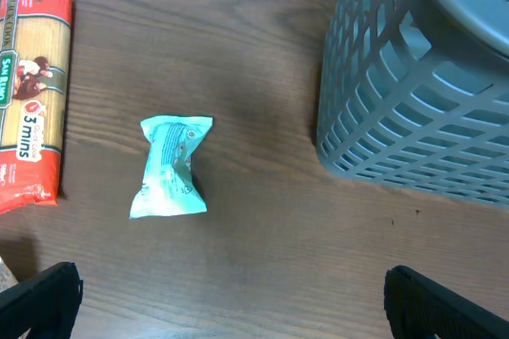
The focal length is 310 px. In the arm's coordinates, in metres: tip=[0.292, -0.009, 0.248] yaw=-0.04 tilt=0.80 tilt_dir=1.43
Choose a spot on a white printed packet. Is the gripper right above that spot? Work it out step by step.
White printed packet: at (167, 198)
Going straight down, the gripper lands at: (206, 281)
Offset right in the image ~ -0.045 m
Offset up in the image ~ 0.080 m
Image right, in the arm's axes = (cos(yaw), sin(yaw)) = (cos(-0.04), sin(-0.04)) = (0.999, -0.040)
Image up, in the arm's axes = (-sin(yaw), cos(yaw)) = (0.040, 0.999)
Move = offset right * image right + offset up * image up = -0.045 * (0.999, -0.040) + 0.080 * (0.040, 0.999) = (-0.042, 0.082) m
New position = tip + move = (0.292, -0.009) + (-0.042, 0.082) = (0.250, 0.073) m
Distance to move = sqrt((-0.042)**2 + 0.082**2) = 0.092 m
Lined up (within 0.02 m)? 0.092 >= 0.02, so no
